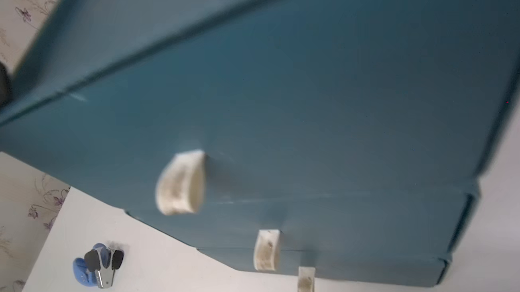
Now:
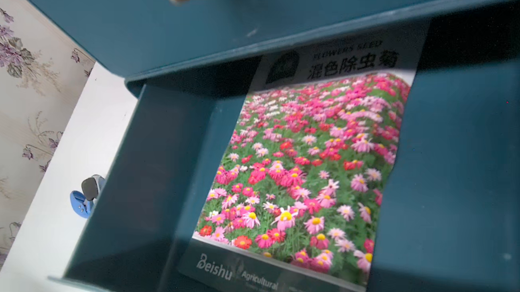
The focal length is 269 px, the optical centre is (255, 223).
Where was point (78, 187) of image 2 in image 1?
[81, 256]
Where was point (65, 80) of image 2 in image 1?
hidden
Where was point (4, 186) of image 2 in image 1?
[9, 246]
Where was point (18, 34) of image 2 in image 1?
hidden
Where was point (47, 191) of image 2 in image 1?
[51, 252]
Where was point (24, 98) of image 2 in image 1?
hidden
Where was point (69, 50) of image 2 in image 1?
hidden
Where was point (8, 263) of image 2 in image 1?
out of view
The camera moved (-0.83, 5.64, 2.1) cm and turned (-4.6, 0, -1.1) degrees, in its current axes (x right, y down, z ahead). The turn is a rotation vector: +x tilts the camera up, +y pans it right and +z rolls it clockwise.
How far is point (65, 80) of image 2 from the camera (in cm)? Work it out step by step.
Match in image 1: hidden, so can't triangulate
Depth ~ 57.4 cm
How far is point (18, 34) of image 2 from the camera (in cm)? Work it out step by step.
Match in image 1: hidden, so can't triangulate
Depth ~ 50.5 cm
